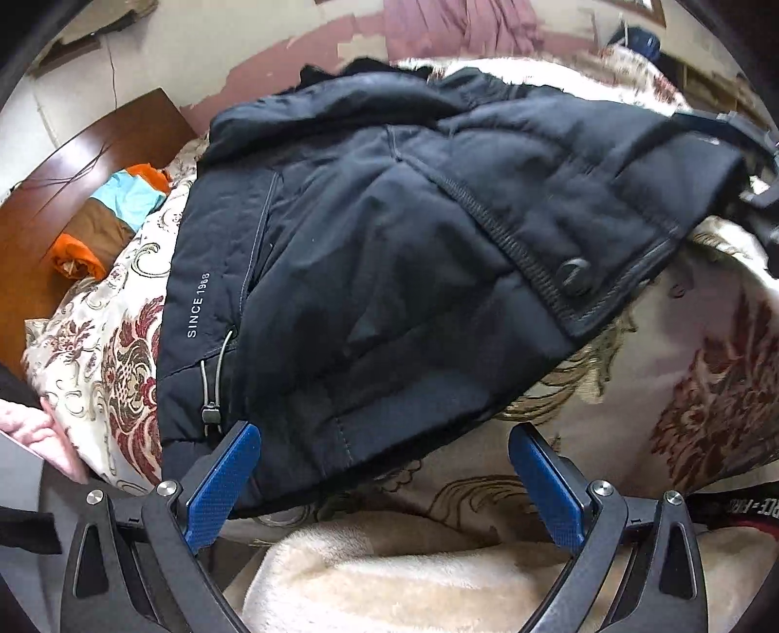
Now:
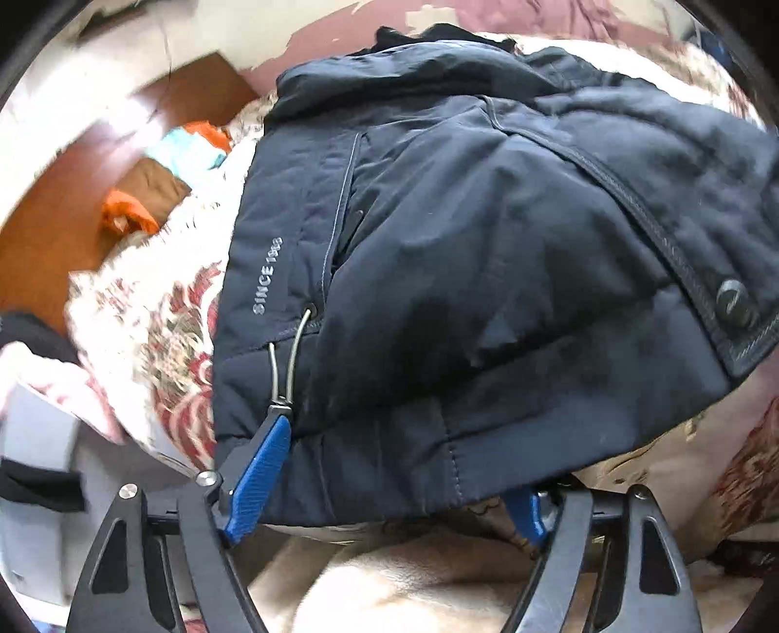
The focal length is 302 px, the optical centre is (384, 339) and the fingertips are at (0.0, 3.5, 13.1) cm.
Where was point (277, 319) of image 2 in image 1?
[206, 340]
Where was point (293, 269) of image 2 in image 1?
[218, 298]
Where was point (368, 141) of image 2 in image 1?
[282, 181]
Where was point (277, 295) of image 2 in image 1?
[206, 321]
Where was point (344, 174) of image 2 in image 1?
[261, 212]
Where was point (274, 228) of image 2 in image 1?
[203, 265]
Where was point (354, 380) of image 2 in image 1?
[261, 380]
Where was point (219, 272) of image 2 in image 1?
[160, 307]
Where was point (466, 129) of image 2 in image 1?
[359, 162]
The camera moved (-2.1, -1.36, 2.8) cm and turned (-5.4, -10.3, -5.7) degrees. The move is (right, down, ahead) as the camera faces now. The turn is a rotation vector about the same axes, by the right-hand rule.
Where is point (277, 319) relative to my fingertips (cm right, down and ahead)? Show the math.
Match in image 1: (206, 340)
Lens distortion: significant, but it mostly cancels in the depth
Corrected for the turn = (206, 340) rotated by (5.4, 10.3, 5.7) degrees = (274, 299)
Parallax in y = 299 − 319 = -20 px
Pixels from centre = 299 − 339 = -40 px
Depth = (focal length × move down − pixels from centre × move ahead) ÷ parallax = (302 × (-1.36) − (-40) × 2.8) ÷ (-20) = (-410.72 − (-112)) ÷ (-20) = -298.72 ÷ (-20) = 14.9 cm
Right of the camera ≈ -5.5 cm
Down from the camera ≈ -1.0 cm
From the fingertips = (right, down, depth) − fingertips = (-5.5, -1.0, 14.9) − (0.0, 3.5, 13.1) = (-5.5, -4.5, 1.8) cm
Between the fingers? no
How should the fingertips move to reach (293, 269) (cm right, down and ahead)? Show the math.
Match in image 1: (218, 298)
Lens distortion: too large to triangulate
Depth by eye ≈ 16.4 cm
Right of the camera ≈ -5.2 cm
Down from the camera ≈ -4.0 cm
From the fingertips = (right, down, depth) − fingertips = (-5.2, -4.0, 16.4) − (0.0, 3.5, 13.1) = (-5.2, -7.5, 3.3) cm
Between the fingers? no
